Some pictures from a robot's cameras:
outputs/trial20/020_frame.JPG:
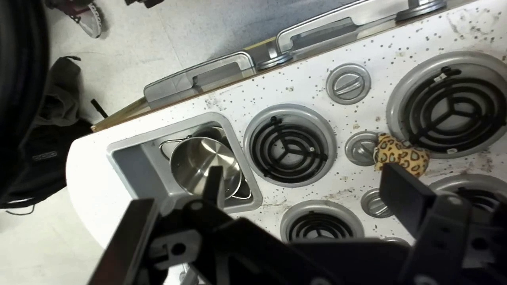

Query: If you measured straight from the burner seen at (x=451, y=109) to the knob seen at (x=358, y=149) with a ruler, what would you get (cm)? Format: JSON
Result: {"value_cm": 11.5}
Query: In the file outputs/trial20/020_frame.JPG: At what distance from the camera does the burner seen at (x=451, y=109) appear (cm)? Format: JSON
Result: {"value_cm": 34.6}
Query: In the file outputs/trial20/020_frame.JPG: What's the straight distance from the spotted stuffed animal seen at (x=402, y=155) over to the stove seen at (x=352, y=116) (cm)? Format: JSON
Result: {"value_cm": 7.7}
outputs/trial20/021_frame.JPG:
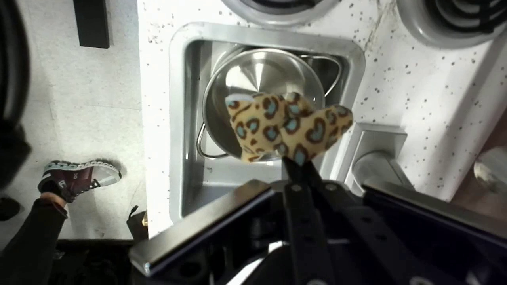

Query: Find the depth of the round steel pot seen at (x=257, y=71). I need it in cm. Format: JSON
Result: {"value_cm": 28.3}
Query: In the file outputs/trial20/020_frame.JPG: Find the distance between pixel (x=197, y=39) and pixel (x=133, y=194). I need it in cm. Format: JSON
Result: {"value_cm": 54.0}
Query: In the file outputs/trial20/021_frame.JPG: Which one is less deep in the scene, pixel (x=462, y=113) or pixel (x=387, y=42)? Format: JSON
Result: {"value": "pixel (x=387, y=42)"}
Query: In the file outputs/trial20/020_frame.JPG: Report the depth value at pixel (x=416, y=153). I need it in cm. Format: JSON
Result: {"value_cm": 35.2}
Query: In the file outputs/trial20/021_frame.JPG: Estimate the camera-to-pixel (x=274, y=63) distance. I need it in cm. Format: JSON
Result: {"value_cm": 27.7}
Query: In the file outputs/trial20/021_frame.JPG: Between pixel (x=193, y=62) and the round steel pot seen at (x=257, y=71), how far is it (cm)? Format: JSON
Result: {"value_cm": 6.1}
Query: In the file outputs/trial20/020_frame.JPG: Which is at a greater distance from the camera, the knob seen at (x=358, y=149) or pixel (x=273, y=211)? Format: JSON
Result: {"value": "pixel (x=273, y=211)"}
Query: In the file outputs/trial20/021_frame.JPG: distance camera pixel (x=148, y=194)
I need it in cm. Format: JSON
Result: {"value_cm": 31.6}
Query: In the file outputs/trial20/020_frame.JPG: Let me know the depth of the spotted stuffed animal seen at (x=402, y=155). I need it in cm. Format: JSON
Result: {"value_cm": 35.8}
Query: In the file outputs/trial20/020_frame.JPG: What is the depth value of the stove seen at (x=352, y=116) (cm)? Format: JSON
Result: {"value_cm": 38.5}
